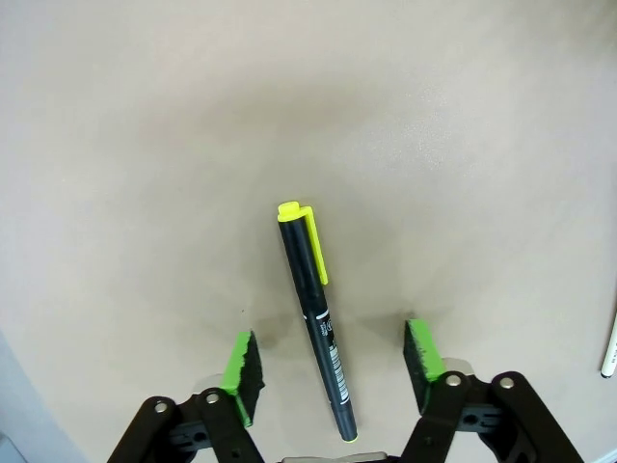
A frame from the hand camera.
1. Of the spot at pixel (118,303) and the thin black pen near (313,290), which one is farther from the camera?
the spot at pixel (118,303)
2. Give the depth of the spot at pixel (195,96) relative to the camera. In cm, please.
roughly 12.9 centimeters
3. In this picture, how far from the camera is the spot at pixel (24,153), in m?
roughly 0.141 meters
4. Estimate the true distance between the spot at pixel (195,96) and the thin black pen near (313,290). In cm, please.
roughly 9.3 centimeters
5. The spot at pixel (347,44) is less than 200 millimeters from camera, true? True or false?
true
